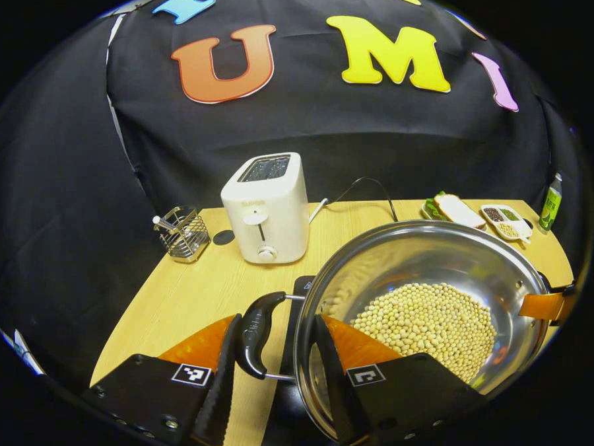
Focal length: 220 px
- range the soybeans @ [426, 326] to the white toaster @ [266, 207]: 10 inches
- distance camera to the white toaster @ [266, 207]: 11 inches
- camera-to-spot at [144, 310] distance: 11 inches
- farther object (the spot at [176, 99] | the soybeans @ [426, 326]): the spot at [176, 99]
